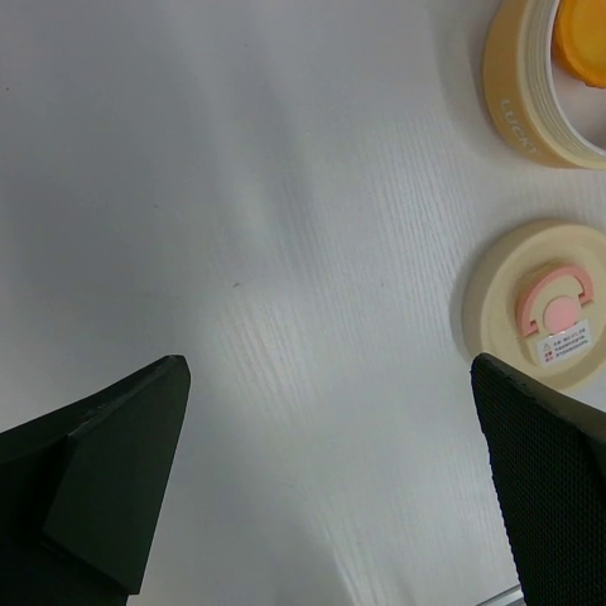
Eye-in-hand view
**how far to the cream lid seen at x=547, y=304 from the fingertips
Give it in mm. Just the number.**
210

